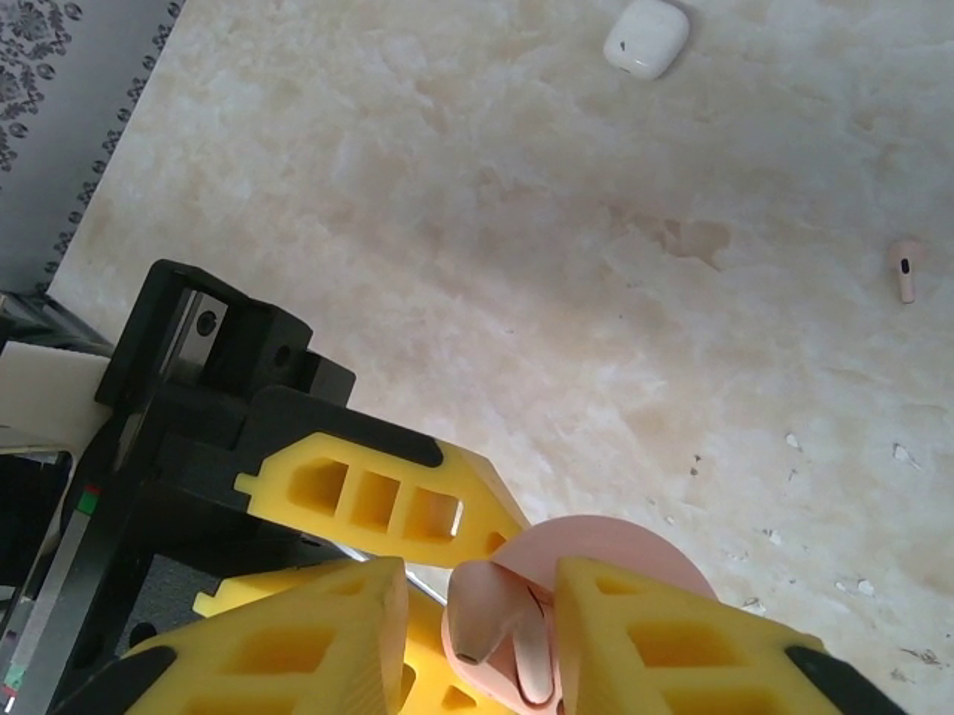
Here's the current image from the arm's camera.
> On which side should I place a label so it stays clear of the white closed case seen at (649, 36), right or left? Answer in JSON.
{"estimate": "left"}
> Which edge of the image, left or right, is the loose earbud seen at (905, 268) closer to than the gripper is? Answer in JSON.
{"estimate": "right"}
